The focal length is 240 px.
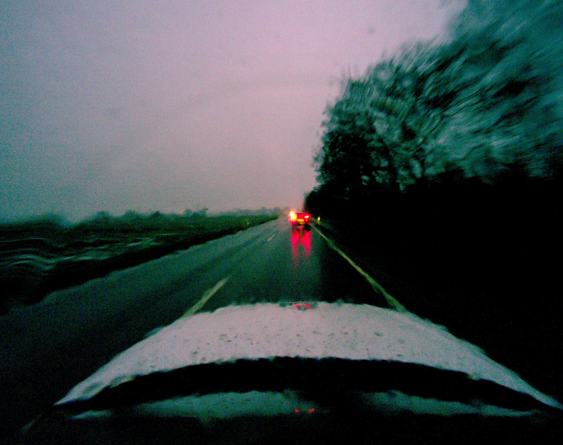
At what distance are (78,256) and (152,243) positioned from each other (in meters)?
6.76

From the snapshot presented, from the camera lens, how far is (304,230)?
2139 centimetres

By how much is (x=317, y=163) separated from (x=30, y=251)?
86.5 ft

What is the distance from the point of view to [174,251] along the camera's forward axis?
12.3m

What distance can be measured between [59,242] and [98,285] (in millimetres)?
31507

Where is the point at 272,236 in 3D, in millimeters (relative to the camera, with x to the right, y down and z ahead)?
(-519, 895, 15364)

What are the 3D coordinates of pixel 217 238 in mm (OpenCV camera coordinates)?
(-4451, 1100, 17295)

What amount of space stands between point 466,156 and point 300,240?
13340 mm

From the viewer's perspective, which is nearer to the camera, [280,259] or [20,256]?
[280,259]

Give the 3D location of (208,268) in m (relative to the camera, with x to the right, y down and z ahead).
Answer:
(-2.05, 1.27, 6.94)

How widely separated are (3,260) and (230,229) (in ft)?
51.4

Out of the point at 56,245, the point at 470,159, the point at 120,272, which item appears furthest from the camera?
the point at 56,245

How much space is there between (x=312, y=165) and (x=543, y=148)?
17.4 m

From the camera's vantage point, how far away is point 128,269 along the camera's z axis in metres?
7.88

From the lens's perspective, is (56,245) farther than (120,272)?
Yes

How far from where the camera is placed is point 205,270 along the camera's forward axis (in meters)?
6.74

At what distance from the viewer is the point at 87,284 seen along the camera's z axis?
20.6 feet

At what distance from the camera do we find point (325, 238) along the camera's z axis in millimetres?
14344

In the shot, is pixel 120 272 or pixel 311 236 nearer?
pixel 120 272

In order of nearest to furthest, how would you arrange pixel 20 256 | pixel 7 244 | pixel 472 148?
pixel 472 148 < pixel 20 256 < pixel 7 244

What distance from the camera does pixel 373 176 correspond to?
79.6 ft

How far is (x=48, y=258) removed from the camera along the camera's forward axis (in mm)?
17678

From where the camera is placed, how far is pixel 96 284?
641cm
